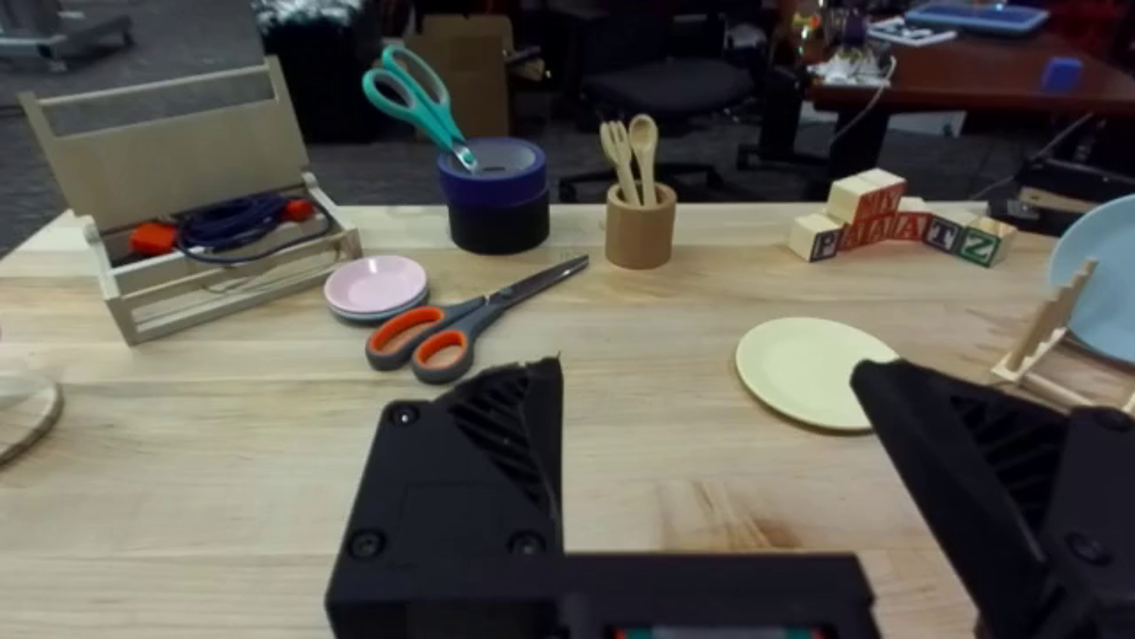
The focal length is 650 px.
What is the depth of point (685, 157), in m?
2.944
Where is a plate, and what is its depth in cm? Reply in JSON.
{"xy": [802, 354], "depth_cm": 45.9}
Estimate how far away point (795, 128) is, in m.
2.810
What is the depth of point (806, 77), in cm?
135.8
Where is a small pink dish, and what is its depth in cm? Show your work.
Position in the image: (376, 284)
Edges: (325, 284), (426, 284)
Apparent span = 426 - 325 = 101 px
True span ≈ 8.1 cm
Depth = focal length * true span / apparent span = 650 * 8.1 / 101 = 52.1 cm
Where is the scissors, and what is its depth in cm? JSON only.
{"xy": [431, 329], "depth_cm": 47.2}
